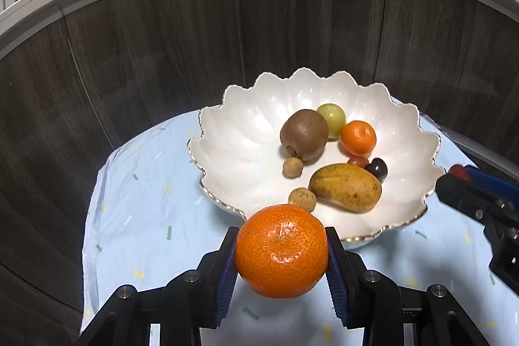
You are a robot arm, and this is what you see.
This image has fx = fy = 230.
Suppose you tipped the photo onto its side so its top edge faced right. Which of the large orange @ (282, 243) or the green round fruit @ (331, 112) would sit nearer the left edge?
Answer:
The large orange.
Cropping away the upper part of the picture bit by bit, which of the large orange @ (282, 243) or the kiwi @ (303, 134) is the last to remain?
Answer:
The large orange.
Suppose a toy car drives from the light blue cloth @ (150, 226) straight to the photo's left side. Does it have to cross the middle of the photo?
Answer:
No.
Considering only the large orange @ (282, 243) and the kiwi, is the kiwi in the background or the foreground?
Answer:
The background.
